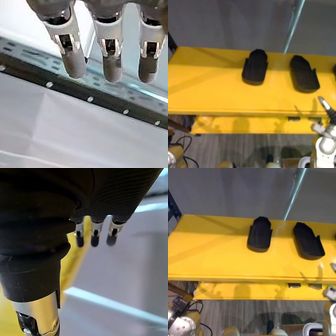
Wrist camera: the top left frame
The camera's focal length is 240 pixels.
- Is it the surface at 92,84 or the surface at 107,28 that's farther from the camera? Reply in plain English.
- Comparing how far the surface at 92,84 and the surface at 107,28 are from the camera, the farther is the surface at 92,84.
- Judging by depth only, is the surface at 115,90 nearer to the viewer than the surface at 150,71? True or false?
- false
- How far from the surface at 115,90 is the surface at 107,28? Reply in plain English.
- The surface at 107,28 and the surface at 115,90 are 24.3 cm apart.
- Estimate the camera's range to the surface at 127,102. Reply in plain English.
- The camera's distance to the surface at 127,102 comes out to 38.5 cm.
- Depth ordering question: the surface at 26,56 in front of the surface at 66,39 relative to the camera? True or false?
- false
